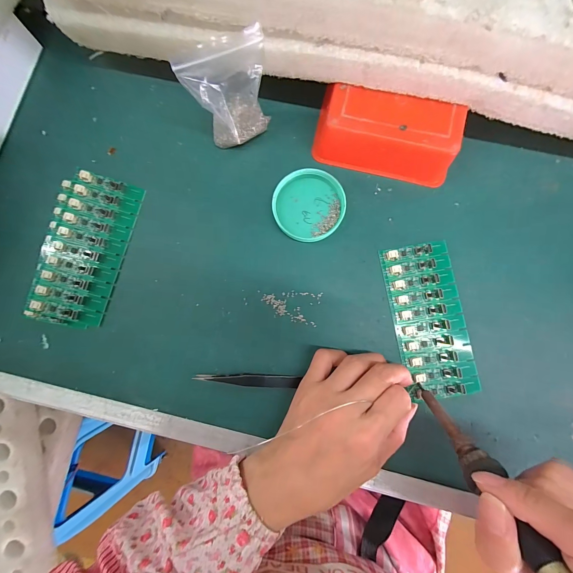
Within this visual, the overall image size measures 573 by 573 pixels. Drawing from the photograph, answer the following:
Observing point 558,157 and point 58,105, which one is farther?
point 58,105

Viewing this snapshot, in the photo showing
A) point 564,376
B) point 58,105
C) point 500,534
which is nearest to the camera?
point 500,534

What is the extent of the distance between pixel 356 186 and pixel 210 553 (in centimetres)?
31.1

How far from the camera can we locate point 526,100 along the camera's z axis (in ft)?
0.672

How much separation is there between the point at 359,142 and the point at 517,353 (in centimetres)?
23.5

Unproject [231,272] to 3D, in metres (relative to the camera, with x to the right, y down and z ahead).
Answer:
(-0.052, -0.014, 0.259)

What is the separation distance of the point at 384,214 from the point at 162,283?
22.2cm

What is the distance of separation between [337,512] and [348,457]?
0.677 ft

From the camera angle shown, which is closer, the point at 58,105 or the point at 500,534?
the point at 500,534

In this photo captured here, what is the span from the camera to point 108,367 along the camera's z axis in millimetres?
251

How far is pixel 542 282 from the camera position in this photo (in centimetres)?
24.7

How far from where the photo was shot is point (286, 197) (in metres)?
0.262

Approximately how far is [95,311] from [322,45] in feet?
0.962

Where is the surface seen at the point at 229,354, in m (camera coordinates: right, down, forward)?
(-0.053, 0.063, 0.251)

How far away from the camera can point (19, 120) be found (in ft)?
0.910

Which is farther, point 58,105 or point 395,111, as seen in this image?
point 58,105

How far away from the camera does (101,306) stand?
252mm

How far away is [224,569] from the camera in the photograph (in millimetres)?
179

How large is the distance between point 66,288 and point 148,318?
0.077 meters

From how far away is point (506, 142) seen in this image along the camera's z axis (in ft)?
0.865

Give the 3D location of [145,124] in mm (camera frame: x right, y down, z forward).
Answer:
(-144, -165, 276)

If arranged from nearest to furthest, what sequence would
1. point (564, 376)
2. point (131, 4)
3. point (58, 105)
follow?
1. point (131, 4)
2. point (564, 376)
3. point (58, 105)

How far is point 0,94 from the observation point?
0.263m
